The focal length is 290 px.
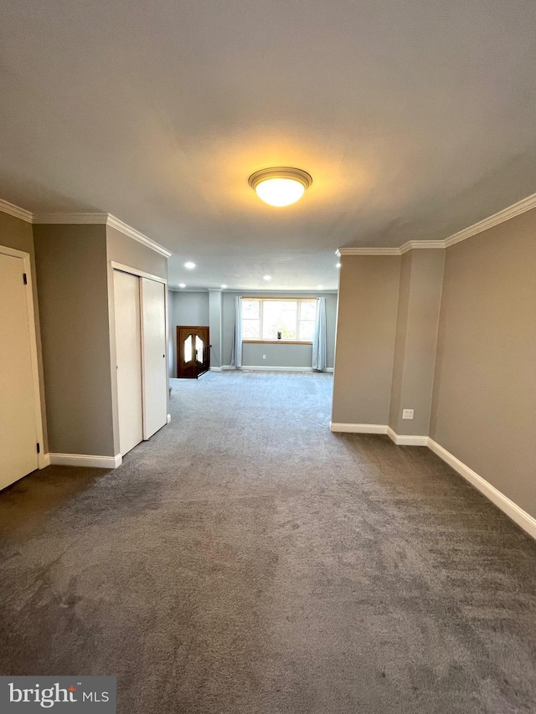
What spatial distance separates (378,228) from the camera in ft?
9.39

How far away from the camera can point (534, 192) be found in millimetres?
2045

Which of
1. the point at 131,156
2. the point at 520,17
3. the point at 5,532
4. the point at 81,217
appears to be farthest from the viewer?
the point at 81,217

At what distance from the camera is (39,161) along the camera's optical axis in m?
1.73

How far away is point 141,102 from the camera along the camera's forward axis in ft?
4.10

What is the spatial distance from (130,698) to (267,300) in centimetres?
804

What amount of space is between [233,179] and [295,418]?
3.38 meters

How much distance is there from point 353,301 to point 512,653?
3.22 metres

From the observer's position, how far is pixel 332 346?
27.6 feet

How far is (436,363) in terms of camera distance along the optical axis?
3.42 meters

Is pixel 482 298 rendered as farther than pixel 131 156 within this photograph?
Yes

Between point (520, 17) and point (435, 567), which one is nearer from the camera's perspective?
point (520, 17)

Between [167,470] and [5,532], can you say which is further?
[167,470]

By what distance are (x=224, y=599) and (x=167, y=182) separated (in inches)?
101

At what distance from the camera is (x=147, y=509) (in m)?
2.30

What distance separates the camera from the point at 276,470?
9.63 ft

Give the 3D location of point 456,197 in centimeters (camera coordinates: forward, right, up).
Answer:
(210, 136, 116)

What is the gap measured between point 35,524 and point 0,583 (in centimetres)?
50

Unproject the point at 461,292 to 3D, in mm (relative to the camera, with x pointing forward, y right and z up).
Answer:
(2990, 2000, 665)

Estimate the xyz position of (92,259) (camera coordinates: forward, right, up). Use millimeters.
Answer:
(2688, -1627, 901)

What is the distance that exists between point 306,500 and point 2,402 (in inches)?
106

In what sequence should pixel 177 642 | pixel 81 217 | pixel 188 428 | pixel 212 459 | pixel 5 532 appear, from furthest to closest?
1. pixel 188 428
2. pixel 212 459
3. pixel 81 217
4. pixel 5 532
5. pixel 177 642

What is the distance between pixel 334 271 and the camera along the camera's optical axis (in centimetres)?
537
